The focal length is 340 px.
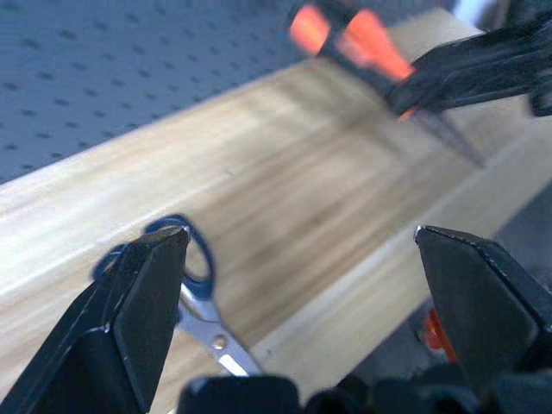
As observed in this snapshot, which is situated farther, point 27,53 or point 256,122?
point 256,122

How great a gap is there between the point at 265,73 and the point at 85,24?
0.629ft

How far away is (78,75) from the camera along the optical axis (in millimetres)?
264

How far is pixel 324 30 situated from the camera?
175 mm

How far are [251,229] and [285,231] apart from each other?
2.9cm

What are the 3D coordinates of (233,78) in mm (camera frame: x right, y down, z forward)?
(-45, -141, 364)

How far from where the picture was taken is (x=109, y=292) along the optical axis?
0.067 meters

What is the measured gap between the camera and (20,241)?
0.263 m

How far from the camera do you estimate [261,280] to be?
269 mm

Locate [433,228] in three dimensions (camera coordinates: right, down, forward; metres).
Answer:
(0.047, 0.006, 0.101)

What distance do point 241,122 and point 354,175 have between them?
12.8cm

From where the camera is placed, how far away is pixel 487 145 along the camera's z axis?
368 mm

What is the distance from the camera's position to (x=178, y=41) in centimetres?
29.5

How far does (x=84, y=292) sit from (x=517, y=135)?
1.489 feet

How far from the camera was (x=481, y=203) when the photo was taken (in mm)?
325

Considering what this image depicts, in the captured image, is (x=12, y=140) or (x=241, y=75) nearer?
(x=12, y=140)

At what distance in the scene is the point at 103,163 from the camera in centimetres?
31.0

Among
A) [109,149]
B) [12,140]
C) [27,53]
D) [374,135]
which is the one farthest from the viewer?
[374,135]

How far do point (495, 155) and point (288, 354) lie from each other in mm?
304

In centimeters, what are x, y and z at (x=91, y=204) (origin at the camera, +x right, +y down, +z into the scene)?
(-15.5, -0.4, 28.7)

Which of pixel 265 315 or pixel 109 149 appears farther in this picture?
pixel 109 149

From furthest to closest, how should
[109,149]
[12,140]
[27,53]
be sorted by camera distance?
1. [109,149]
2. [12,140]
3. [27,53]

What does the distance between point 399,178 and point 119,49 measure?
27.4 centimetres
